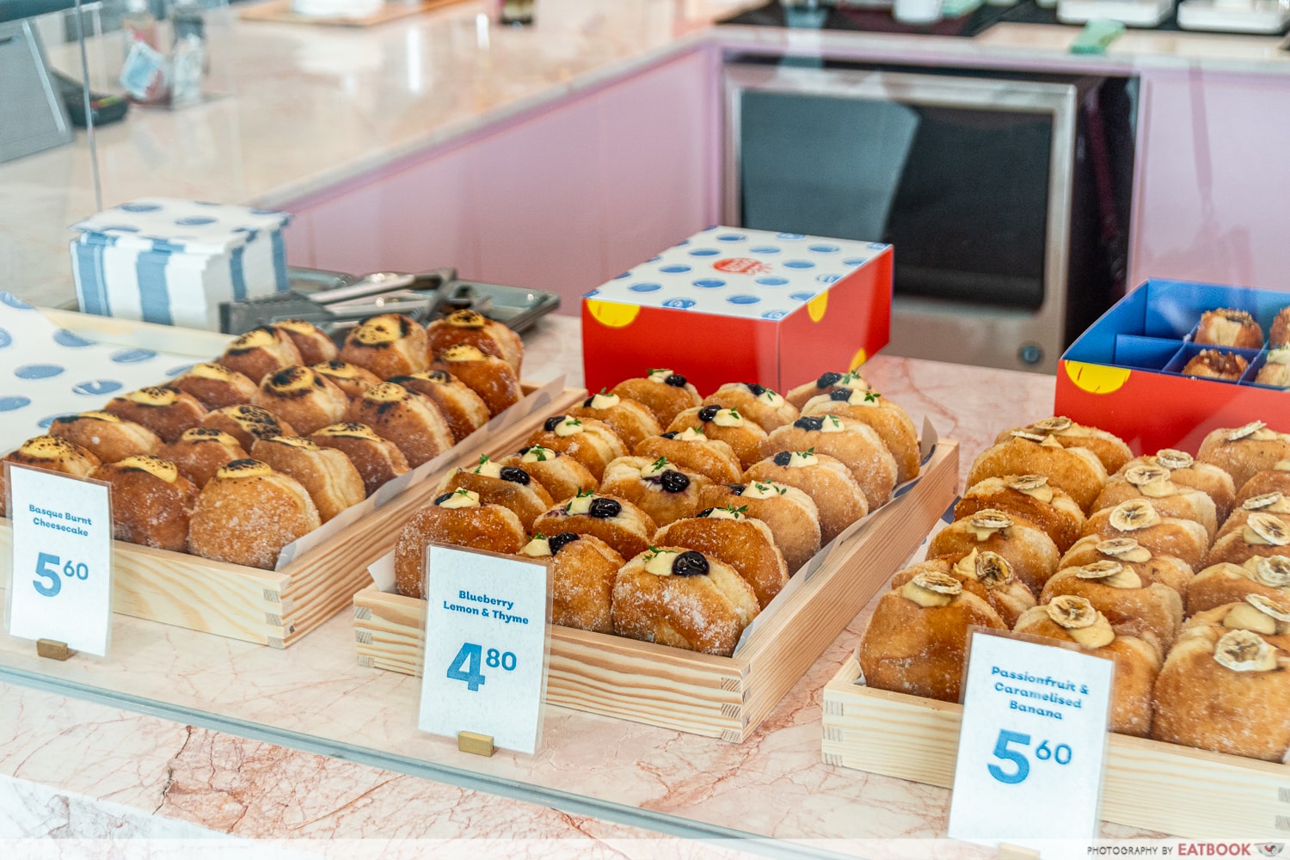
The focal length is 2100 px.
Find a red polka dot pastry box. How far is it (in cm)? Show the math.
Location: (742, 310)
Endpoints: (582, 328), (889, 291)
Apparent size = √((889 - 582)² + (328 - 291)²) = 309 px
Physical size ≈ 24.7 cm
Distance from the camera = focal length × physical size / apparent size = 2100 × 24.7 / 309 = 167.9 cm
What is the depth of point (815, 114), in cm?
191.2
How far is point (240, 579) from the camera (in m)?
1.406
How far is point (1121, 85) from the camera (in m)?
1.592
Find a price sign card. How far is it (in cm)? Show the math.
Location: (1029, 740)
Endpoints: (1016, 838), (1042, 645)
Apparent size = √((1042 - 1016)² + (838 - 645)²) = 195 px
Physical size ≈ 10.7 cm
Distance from the camera = focal length × physical size / apparent size = 2100 × 10.7 / 195 = 115.2 cm
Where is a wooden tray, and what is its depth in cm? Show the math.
Location: (704, 673)
Endpoints: (359, 663), (952, 498)
Apparent size = √((952 - 359)² + (663 - 498)²) = 616 px
Physical size ≈ 38.9 cm
Distance from the camera = focal length × physical size / apparent size = 2100 × 38.9 / 616 = 132.6 cm
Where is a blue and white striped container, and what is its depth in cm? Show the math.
Location: (177, 260)
Endpoints: (74, 267), (285, 252)
Apparent size = √((285 - 74)² + (267 - 252)²) = 212 px
Physical size ≈ 18.8 cm
Distance from the camera = focal length × physical size / apparent size = 2100 × 18.8 / 212 = 186.2 cm
